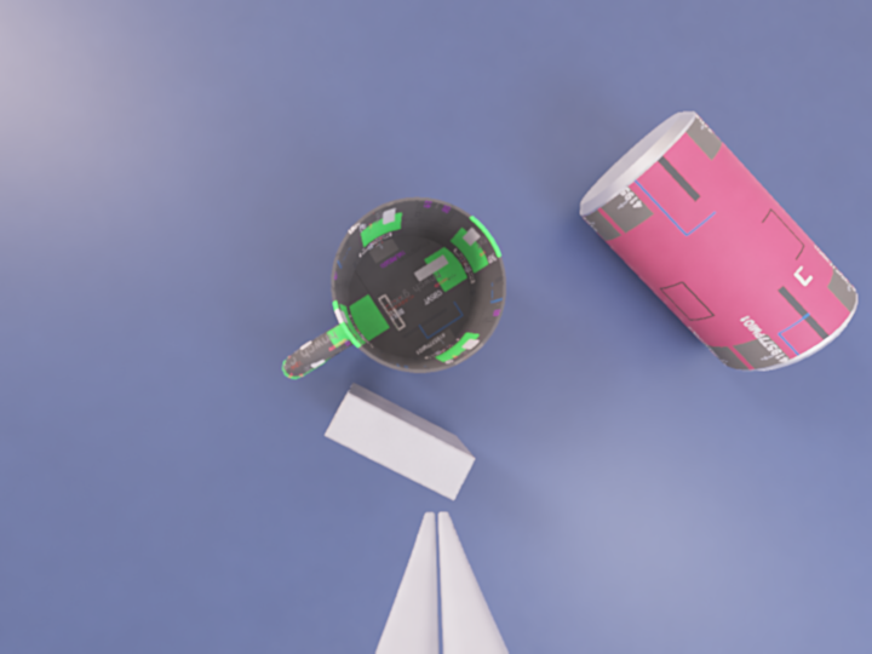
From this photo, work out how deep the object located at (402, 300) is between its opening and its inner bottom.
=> 53 mm.
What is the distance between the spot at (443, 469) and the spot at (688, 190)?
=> 160 mm.
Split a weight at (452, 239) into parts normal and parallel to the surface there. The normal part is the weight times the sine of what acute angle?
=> 4°.
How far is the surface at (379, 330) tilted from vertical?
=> 90°.
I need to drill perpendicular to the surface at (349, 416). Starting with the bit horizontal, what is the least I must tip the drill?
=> 90°.
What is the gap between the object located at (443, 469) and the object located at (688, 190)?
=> 125 mm.
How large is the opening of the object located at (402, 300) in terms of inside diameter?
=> 69 mm.
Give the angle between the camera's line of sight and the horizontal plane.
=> 82°.
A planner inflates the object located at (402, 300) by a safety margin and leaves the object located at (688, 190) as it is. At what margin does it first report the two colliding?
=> 60 mm.
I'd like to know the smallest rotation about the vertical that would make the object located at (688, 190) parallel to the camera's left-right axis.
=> 44°.
